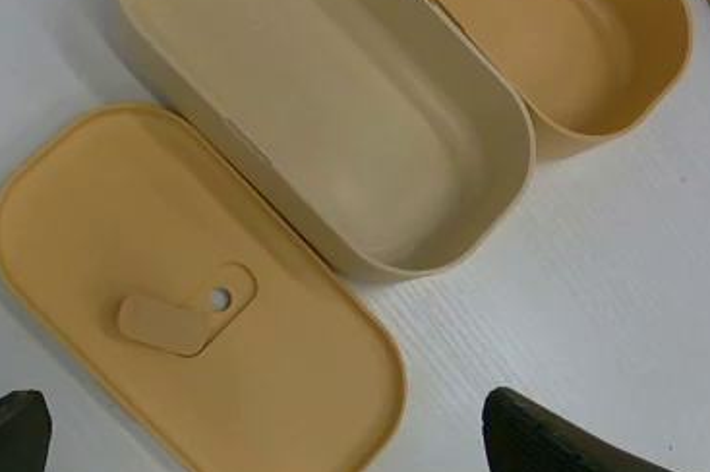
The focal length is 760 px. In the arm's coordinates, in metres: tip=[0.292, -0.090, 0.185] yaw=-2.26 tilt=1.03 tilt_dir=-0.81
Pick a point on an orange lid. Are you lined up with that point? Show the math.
Orange lid: at (134, 242)
Where the gripper would land if lowered straight down: (185, 416)
Error right in the picture ≈ -0.023 m
Error up in the picture ≈ 0.070 m
Picture right, in the arm's axes = (cos(yaw), sin(yaw)) = (cos(-2.26), sin(-2.26)) = (-0.636, -0.772)
Picture up, in the arm's axes = (-sin(yaw), cos(yaw)) = (0.772, -0.636)
Move = error right × picture right + error up × picture up = -0.023 × (-0.636, -0.772) + 0.070 × (0.772, -0.636) = (0.069, -0.027) m
Target = tip + move = (0.292, -0.090) + (0.069, -0.027) = (0.361, -0.117) m
Length of the move = √(0.069² + (-0.027)²) = 0.074 m
Lined up (within 0.02 m)? 0.074 ≥ 0.02, so no
